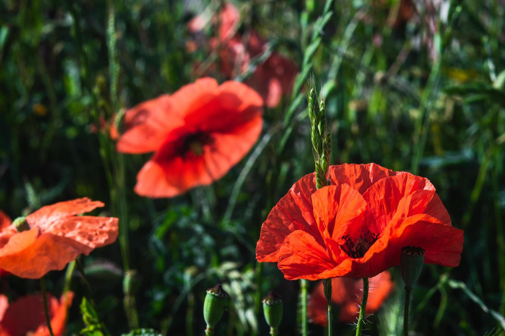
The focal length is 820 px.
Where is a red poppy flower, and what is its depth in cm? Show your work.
Position in the image: (357, 225)
Endpoints: (260, 234), (448, 216)
Size in the image = √((448 − 260)² + (234 − 216)²) = 189 px
Physical size ≈ 6.7 cm
Distance = focal length × physical size / size in the image = 820 × 6.7 / 189 = 29.1 cm
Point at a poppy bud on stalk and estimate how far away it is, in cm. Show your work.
Position in the image: (411, 264)
Endpoints: (408, 288), (413, 246)
Size in the image = √((413 − 408)² + (288 − 246)²) = 42 px
Physical size ≈ 1.4 cm
Distance = focal length × physical size / size in the image = 820 × 1.4 / 42 = 27.3 cm
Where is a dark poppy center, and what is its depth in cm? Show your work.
Position in the image: (358, 244)
Endpoints: (343, 250), (378, 237)
Size in the image = √((378 − 343)² + (250 − 237)²) = 37 px
Physical size ≈ 1.4 cm
Distance = focal length × physical size / size in the image = 820 × 1.4 / 37 = 31.0 cm
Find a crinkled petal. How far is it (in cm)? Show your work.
Position in the image: (402, 237)
Endpoints: (324, 273), (462, 231)
Size in the image = √((462 − 324)² + (273 − 231)²) = 144 px
Physical size ≈ 5.0 cm
Distance = focal length × physical size / size in the image = 820 × 5.0 / 144 = 28.5 cm
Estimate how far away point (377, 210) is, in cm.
30.2
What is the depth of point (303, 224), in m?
0.303
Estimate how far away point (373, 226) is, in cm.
30.8
